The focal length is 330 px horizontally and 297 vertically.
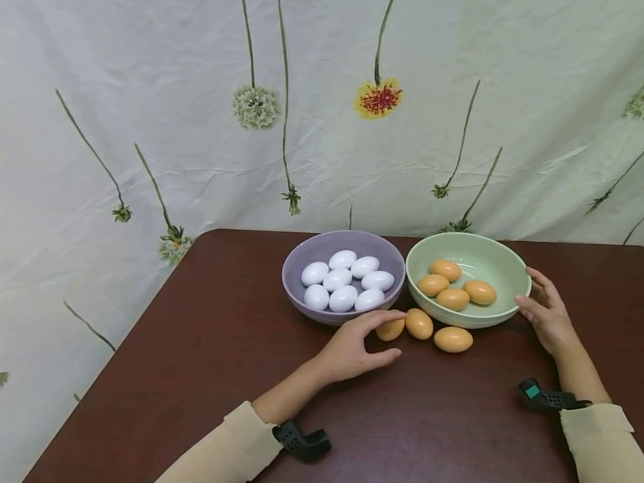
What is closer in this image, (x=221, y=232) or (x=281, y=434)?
(x=281, y=434)

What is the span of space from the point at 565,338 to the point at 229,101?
64.4 cm

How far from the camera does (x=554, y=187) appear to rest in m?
0.56

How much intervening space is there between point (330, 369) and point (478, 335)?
0.27m

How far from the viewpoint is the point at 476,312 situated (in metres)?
0.54

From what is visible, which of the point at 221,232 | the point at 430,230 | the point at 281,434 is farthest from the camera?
the point at 221,232

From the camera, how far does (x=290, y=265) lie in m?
0.59

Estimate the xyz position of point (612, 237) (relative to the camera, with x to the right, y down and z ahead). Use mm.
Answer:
(615, -9, 620)

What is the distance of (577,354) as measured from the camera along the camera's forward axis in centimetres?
40.9

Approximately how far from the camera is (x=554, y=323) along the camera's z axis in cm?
43.0

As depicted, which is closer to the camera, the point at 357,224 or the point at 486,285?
the point at 486,285

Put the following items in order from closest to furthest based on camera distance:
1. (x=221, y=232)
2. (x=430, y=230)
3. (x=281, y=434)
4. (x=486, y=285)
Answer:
1. (x=281, y=434)
2. (x=486, y=285)
3. (x=430, y=230)
4. (x=221, y=232)

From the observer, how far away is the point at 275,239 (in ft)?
2.56

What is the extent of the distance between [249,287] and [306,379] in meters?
0.30

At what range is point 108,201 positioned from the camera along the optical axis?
0.61m

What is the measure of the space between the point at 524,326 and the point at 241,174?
60.0 cm

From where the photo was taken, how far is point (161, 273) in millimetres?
734

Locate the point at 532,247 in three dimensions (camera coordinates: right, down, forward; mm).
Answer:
(470, 14, 680)

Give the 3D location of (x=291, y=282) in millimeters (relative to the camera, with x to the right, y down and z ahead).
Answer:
(-51, 79, 582)

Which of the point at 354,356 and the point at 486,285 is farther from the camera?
the point at 486,285

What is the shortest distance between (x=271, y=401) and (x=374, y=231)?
443 mm

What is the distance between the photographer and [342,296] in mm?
559

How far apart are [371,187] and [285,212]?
200 millimetres
